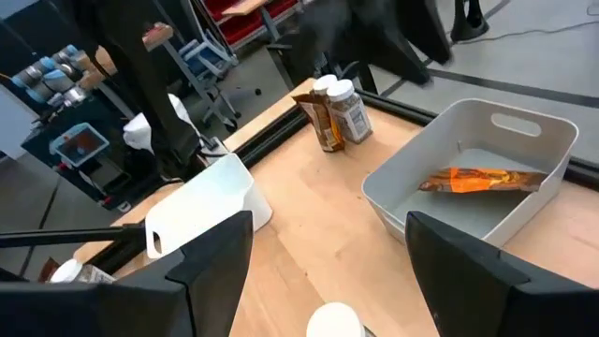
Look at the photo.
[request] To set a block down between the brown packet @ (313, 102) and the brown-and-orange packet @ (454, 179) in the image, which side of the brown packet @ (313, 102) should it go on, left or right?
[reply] right
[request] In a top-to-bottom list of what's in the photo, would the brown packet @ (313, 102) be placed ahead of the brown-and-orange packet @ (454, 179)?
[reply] yes
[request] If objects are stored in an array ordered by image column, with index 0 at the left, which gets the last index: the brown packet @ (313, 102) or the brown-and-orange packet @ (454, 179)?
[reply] the brown-and-orange packet
